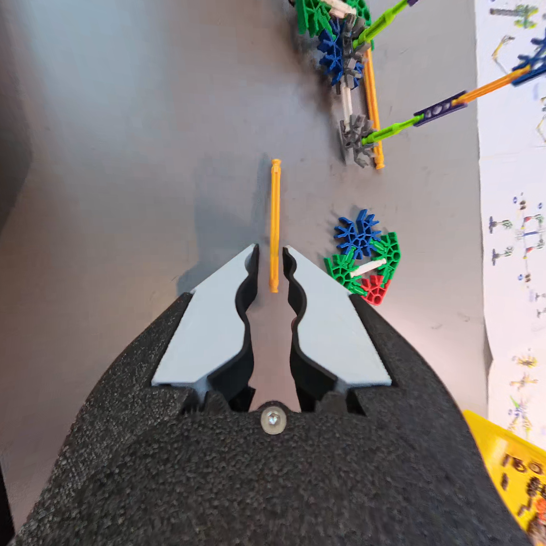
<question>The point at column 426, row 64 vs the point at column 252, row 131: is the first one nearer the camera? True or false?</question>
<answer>False.</answer>
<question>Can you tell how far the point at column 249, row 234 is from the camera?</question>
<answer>15.4 cm.</answer>
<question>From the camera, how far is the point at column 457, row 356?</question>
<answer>21.8 cm.</answer>
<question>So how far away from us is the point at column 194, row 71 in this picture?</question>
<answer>13.6 cm.</answer>
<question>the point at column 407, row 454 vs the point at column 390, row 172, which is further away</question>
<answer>The point at column 390, row 172.</answer>
